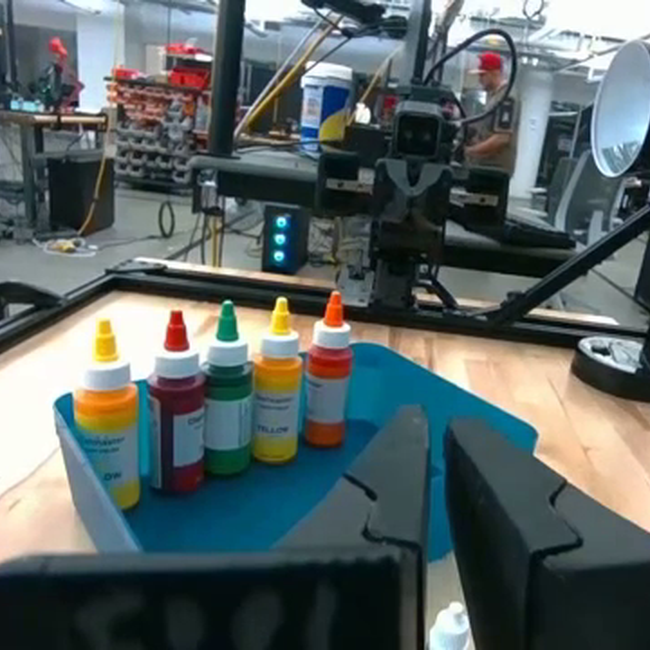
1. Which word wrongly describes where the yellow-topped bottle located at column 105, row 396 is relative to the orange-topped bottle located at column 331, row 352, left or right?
right
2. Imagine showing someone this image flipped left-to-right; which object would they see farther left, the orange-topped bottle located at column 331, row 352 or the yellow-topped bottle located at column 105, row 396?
the orange-topped bottle
